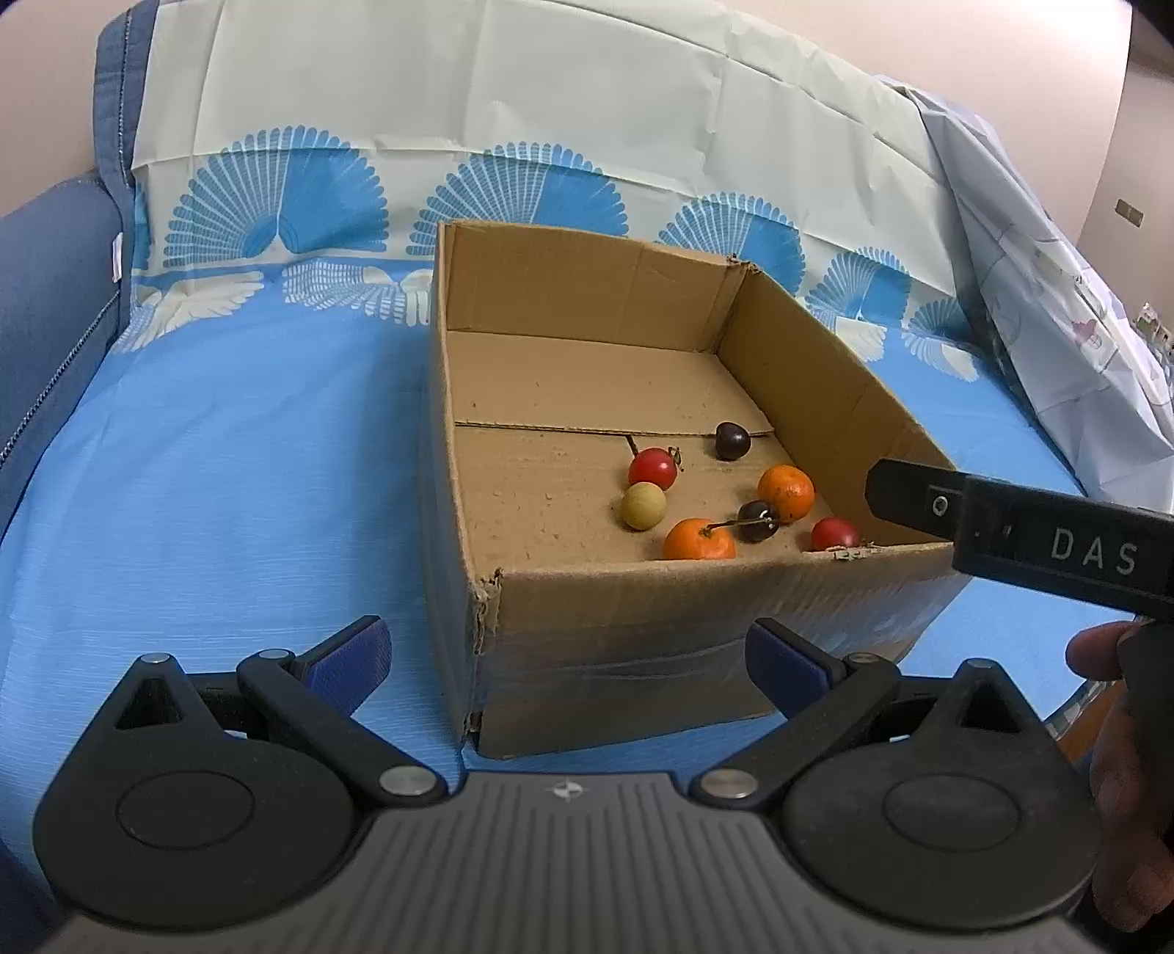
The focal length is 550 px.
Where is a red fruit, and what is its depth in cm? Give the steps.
Position in the image: (654, 465)
Opposite edges: (630, 464), (677, 471)
Span in pixels = sqrt((677 - 630)**2 + (471 - 464)**2) = 48 px
True span ~ 3.0 cm
Depth = focal length * true span / span in pixels = 550 * 3.0 / 48 = 34.4 cm
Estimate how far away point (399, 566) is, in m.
0.308
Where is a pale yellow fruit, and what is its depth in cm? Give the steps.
Position in the image: (642, 508)
Opposite edges: (643, 482), (643, 530)
Span in pixels = 530 - 482 = 48 px
True span ~ 2.9 cm
Depth = focal length * true span / span in pixels = 550 * 2.9 / 48 = 33.2 cm
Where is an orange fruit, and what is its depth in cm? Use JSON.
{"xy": [784, 485], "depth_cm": 34.0}
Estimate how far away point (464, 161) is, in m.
0.533
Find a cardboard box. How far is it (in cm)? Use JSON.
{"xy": [569, 343], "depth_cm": 48.2}
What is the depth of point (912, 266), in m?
0.797
